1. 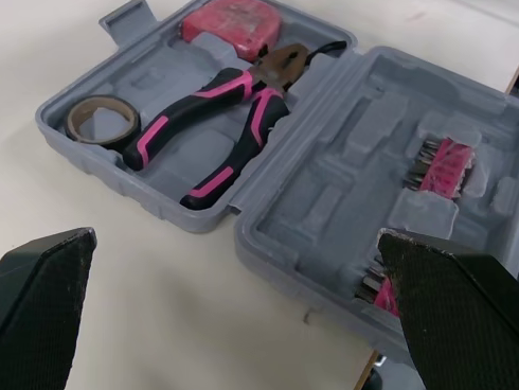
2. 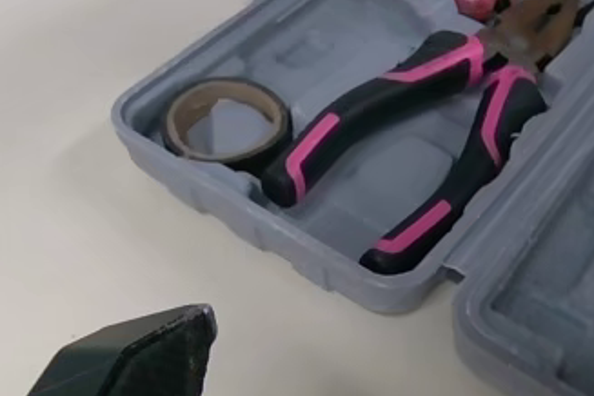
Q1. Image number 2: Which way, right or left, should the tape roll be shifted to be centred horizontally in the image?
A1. right

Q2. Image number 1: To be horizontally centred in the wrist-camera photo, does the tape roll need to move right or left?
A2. right

